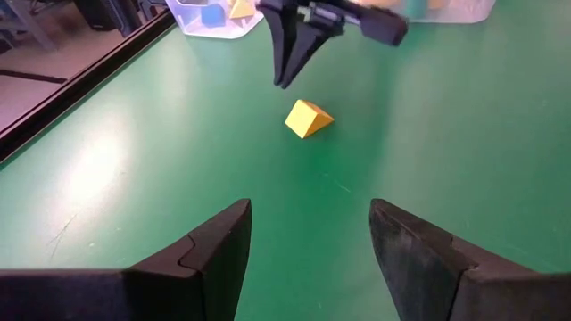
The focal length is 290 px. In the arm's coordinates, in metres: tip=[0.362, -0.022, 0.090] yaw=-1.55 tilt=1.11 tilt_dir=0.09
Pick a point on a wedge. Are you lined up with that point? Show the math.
Wedge: at (307, 118)
Where the gripper would land if lowered straight down: (326, 300)
Gap right in the picture ≈ -0.003 m
Gap up in the picture ≈ 0.154 m
Picture right, in the arm's axes = (cos(yaw), sin(yaw)) = (cos(-1.55), sin(-1.55)) = (0.021, -1.000)
Picture up, in the arm's axes = (-sin(yaw), cos(yaw)) = (1.000, 0.021)
Move = gap right × picture right + gap up × picture up = -0.003 × (0.021, -1.000) + 0.154 × (1.000, 0.021) = (0.154, 0.006) m
Target = tip + move = (0.362, -0.022) + (0.154, 0.006) = (0.516, -0.016) m
Distance to move = √(0.154² + 0.006²) = 0.154 m
Lined up (within 0.02 m)? 0.154 ≥ 0.02, so no
